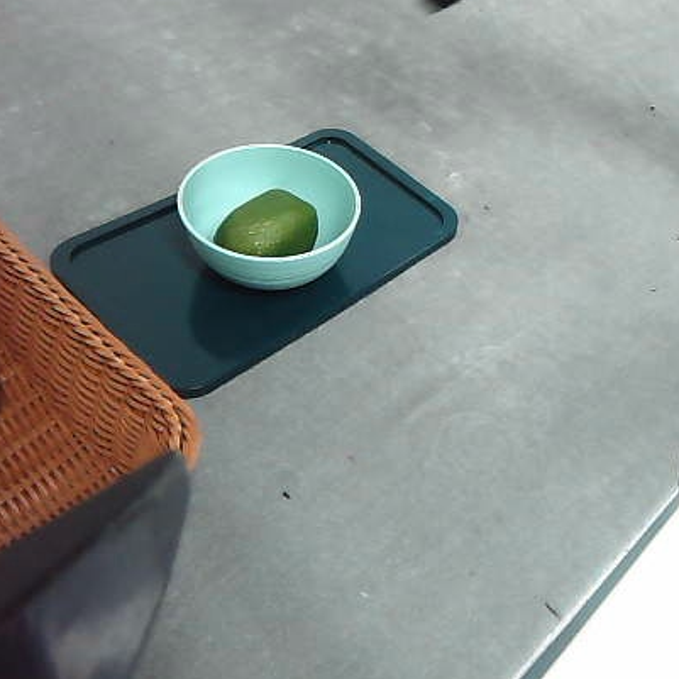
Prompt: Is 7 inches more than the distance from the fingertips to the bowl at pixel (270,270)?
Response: No

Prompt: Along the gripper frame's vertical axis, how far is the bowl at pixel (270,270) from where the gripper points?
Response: Down: 3.7 inches

